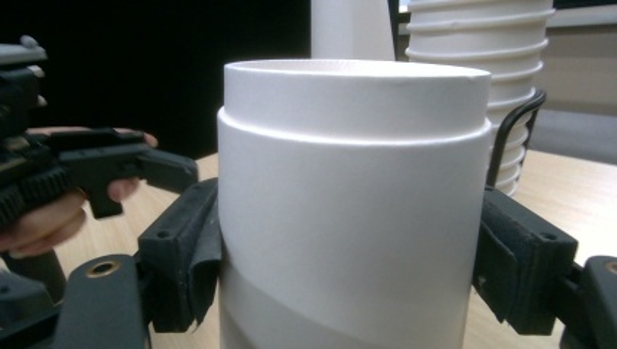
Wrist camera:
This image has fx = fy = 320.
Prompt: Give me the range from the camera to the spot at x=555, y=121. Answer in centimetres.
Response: 141.3

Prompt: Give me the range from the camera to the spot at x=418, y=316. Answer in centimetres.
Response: 6.4

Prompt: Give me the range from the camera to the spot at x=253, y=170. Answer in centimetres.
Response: 6.0

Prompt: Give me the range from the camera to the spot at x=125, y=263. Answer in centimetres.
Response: 6.2

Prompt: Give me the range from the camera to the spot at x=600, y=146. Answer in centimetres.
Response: 129.2

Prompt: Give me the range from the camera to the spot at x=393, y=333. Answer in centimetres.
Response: 6.3

